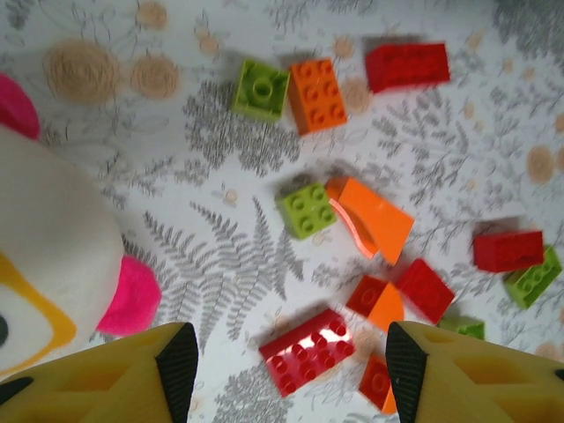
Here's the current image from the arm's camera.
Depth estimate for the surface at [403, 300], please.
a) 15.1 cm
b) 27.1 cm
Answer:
b
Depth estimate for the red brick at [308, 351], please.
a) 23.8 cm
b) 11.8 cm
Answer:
a
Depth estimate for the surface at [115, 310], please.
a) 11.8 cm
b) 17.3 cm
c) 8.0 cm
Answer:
b
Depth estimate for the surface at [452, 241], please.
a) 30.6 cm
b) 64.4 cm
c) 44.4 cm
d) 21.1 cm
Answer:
a
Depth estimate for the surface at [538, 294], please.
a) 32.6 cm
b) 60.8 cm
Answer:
a
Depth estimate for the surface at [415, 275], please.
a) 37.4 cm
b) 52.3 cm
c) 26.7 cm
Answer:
c
